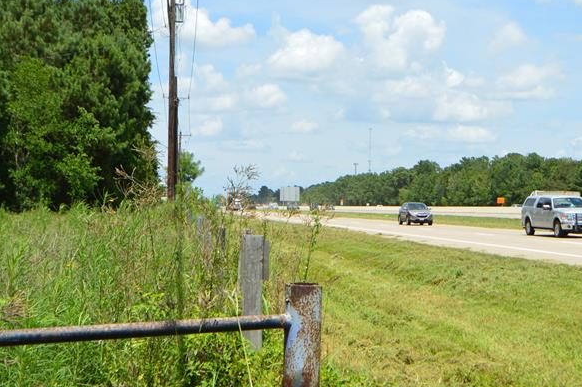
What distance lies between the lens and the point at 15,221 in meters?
12.3

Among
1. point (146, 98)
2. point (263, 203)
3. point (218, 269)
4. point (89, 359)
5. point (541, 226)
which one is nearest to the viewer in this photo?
point (89, 359)

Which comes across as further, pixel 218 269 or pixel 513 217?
pixel 513 217

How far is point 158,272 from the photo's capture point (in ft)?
23.8

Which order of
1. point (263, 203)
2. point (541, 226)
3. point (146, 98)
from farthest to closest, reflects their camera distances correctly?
point (146, 98) → point (541, 226) → point (263, 203)

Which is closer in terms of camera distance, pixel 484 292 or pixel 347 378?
pixel 347 378

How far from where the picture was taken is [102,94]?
178 ft

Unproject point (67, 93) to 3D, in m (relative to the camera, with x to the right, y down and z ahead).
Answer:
(-13.60, -6.07, 52.46)

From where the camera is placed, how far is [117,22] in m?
80.5

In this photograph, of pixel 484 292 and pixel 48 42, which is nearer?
pixel 484 292

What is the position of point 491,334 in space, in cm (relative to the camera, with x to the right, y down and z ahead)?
(243, 171, 978)

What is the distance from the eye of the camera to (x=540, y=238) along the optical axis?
32382 mm

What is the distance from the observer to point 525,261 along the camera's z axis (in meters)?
18.1

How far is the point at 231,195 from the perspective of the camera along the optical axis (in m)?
7.64

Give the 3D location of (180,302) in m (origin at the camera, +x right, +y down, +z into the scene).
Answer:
(-0.69, 0.69, 5.26)

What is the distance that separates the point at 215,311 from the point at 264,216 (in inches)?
107

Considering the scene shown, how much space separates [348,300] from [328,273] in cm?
434

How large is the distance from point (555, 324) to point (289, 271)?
3.95 meters

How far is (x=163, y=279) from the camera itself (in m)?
6.93

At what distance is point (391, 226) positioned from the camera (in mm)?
49026

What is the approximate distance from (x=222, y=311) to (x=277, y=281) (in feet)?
7.35

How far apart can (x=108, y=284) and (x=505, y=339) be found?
4776 millimetres

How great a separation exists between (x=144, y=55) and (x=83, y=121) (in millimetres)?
17317
